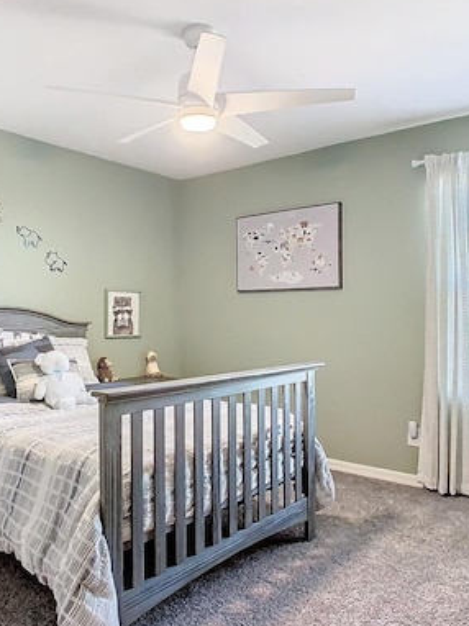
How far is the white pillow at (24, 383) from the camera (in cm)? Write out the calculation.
Edge pixels: (26, 359), (26, 402)
Physical size ≈ 25.2 cm
Size in the image = 402 − 359 = 43 px
Focal length ≈ 520 px
Depth = focal length × physical size / size in the image = 520 × 25.2 / 43 = 304.7 cm
